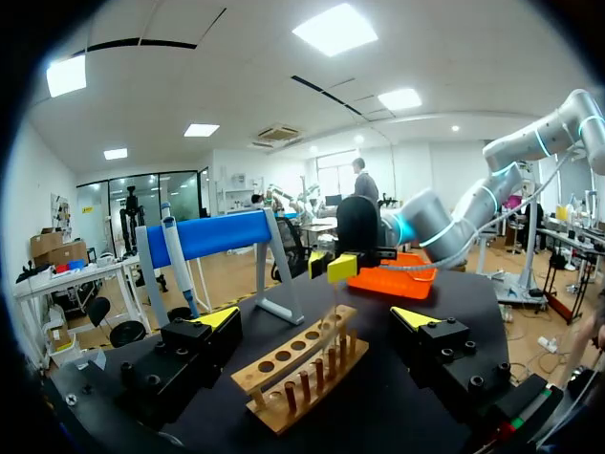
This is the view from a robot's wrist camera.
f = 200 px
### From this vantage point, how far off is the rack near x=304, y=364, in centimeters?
approx. 29.0 cm

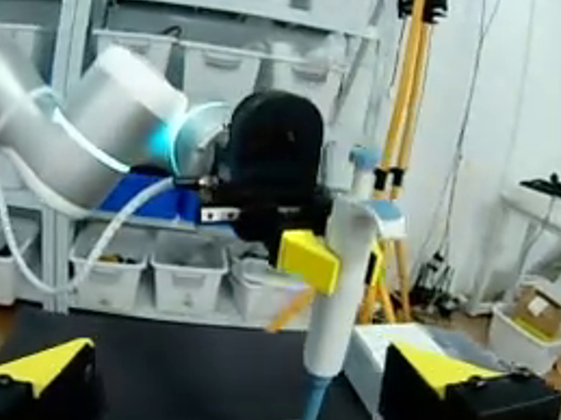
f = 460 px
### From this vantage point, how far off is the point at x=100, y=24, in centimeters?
approx. 173.6 cm

